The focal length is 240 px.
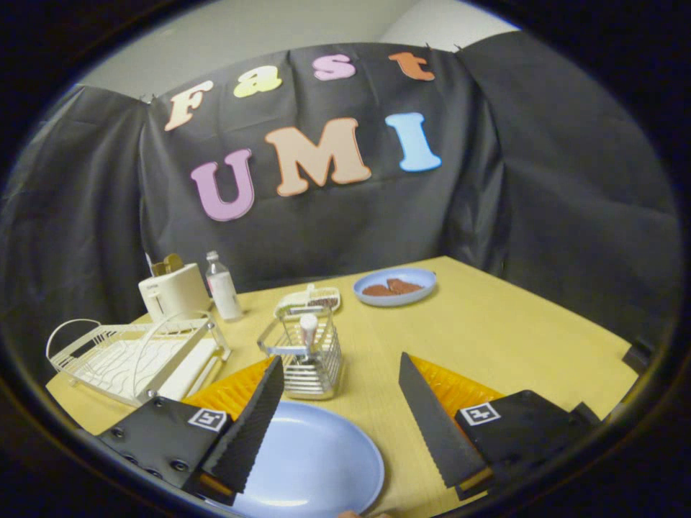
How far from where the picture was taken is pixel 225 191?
2.672ft

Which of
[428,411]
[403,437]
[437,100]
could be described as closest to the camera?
[428,411]

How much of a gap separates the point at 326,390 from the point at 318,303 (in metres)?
0.299

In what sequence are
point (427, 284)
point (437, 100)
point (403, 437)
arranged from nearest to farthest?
point (403, 437)
point (427, 284)
point (437, 100)

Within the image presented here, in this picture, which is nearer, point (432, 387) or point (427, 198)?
point (432, 387)

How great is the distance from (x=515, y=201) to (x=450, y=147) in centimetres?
35.9

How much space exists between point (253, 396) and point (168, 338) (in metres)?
0.519

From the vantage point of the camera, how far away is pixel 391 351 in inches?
12.32

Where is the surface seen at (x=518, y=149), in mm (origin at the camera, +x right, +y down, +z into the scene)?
(679, -507, 638)

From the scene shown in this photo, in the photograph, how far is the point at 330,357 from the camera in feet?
0.856

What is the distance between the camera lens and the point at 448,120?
71.9cm

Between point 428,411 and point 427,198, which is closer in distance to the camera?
point 428,411

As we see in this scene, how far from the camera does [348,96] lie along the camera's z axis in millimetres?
736

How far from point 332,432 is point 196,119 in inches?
51.05

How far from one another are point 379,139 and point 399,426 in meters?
0.926

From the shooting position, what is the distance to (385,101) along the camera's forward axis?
73.5cm

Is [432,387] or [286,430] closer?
[432,387]

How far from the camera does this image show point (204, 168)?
0.789 m

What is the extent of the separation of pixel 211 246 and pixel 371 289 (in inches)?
27.33

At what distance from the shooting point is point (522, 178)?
0.672m

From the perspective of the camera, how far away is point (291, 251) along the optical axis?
865 mm

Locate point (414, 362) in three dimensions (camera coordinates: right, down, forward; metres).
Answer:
(0.042, 0.071, 0.125)

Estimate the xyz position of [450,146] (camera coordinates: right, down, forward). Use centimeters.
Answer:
(39.5, -49.5, 73.6)
